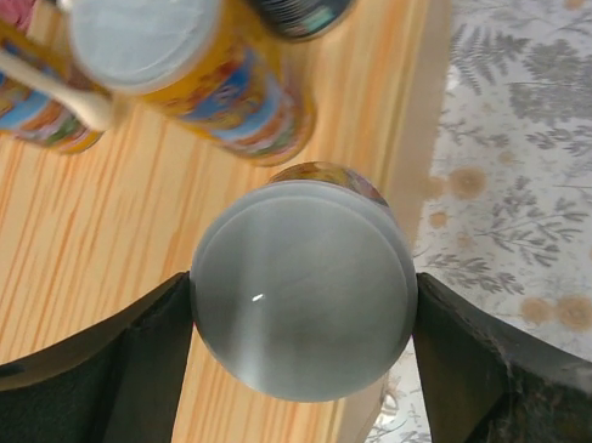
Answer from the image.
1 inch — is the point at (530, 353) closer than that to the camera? no
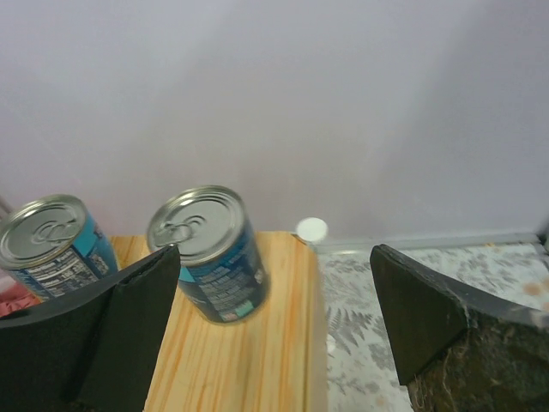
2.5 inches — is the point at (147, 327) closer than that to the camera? no
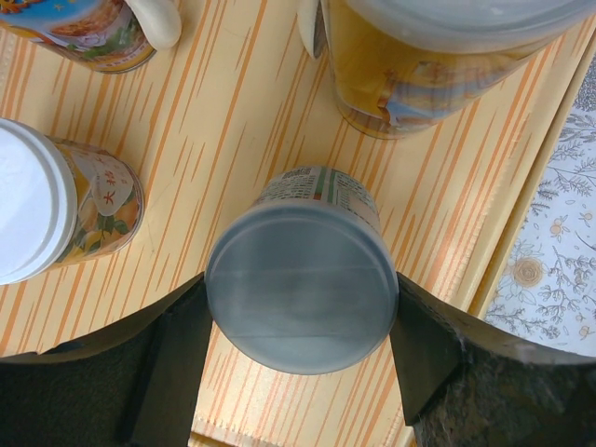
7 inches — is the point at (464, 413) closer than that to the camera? yes
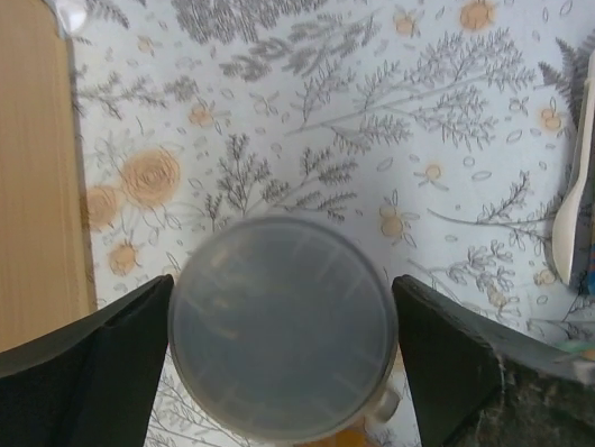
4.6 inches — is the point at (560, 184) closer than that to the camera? no
